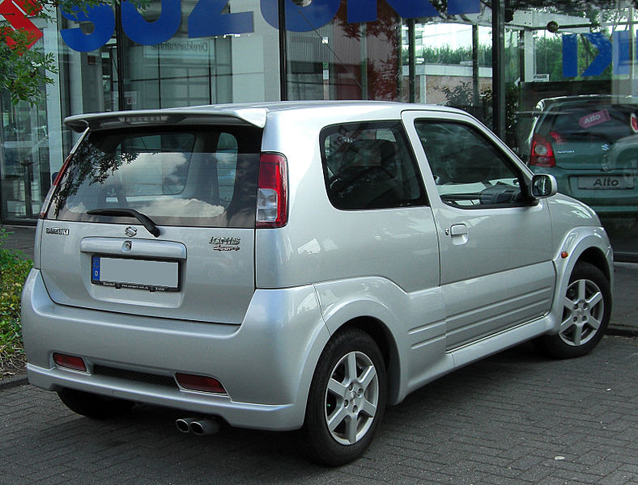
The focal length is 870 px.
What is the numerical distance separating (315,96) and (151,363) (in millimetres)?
8573

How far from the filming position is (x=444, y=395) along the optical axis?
5.34 meters

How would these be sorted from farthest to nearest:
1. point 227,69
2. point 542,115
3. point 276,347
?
point 227,69
point 542,115
point 276,347

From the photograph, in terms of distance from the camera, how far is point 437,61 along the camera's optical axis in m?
11.0

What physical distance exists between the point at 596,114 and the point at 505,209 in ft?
17.0

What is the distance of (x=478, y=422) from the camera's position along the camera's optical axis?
15.8 feet

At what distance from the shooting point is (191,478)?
4.11 meters

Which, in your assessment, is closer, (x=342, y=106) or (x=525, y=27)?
(x=342, y=106)

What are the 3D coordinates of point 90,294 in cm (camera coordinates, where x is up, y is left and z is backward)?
(-26, 112, -429)

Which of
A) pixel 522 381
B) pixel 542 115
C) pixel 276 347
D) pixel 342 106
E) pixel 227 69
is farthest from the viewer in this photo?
pixel 227 69

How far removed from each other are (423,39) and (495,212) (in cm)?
631

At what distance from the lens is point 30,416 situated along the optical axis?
16.9ft

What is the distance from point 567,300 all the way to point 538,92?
494 cm

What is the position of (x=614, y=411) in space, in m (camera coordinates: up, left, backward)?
(-0.96, -1.68, -4.96)

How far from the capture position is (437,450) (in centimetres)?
439

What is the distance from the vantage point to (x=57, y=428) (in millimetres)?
4938

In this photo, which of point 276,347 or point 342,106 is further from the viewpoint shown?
point 342,106

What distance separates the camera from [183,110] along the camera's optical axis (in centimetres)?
415

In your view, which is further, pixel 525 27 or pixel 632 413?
pixel 525 27

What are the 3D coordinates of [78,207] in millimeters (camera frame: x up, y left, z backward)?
(178, 1217, -4418)

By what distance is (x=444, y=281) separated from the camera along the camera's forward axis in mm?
4789

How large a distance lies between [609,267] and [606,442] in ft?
7.19

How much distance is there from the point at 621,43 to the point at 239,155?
23.3ft
